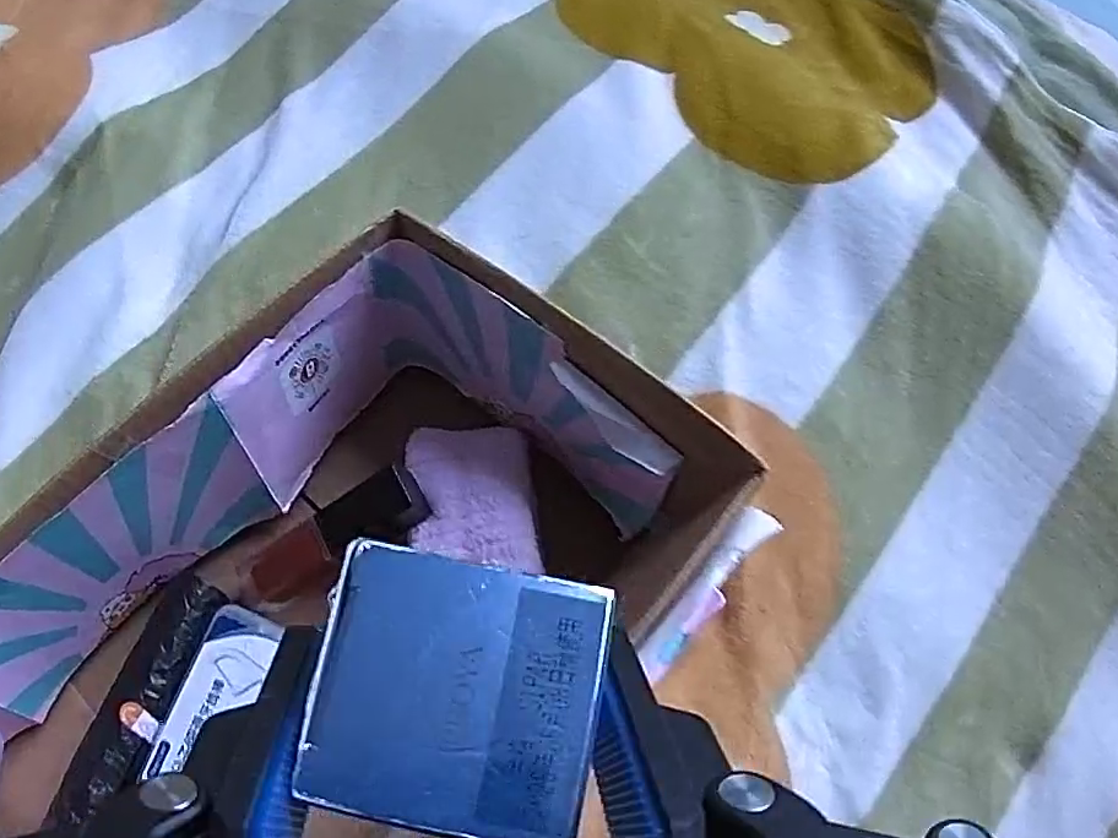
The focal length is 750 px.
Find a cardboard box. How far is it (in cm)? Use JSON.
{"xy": [704, 488], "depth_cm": 24.6}
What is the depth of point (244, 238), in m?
0.38
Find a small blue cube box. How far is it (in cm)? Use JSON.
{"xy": [451, 703], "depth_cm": 9.2}
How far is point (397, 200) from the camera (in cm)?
38.4
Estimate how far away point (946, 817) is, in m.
0.26
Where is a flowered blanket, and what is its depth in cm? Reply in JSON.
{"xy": [1085, 587], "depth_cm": 27.3}
